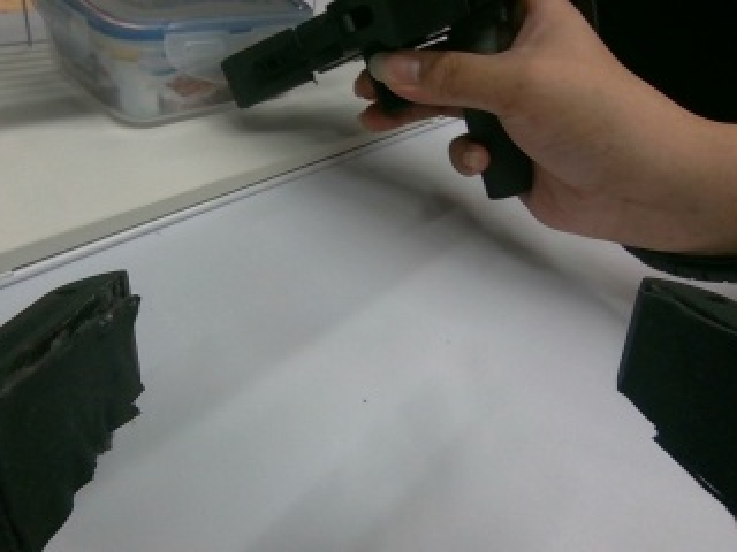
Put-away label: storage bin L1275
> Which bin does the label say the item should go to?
The item should go to bin L1275.
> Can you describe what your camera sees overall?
A person's hand reaches in from the right, holding a black object shaped like a pistol over a white surface. A clear plastic container with blue trim on its lid sits at the upper left. My two dark gripper jaws show at the left and right edges of the view.
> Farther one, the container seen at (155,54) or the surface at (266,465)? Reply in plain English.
Of the container seen at (155,54) and the surface at (266,465), the more remote from the camera is the container seen at (155,54).
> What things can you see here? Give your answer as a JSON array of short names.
["hand", "black pistol-shaped object", "clear plastic container", "white surface", "gripper jaws"]
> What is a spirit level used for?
A spirit level is used to check whether a surface is perfectly horizontal or vertical.
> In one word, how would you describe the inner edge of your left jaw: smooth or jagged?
Jagged
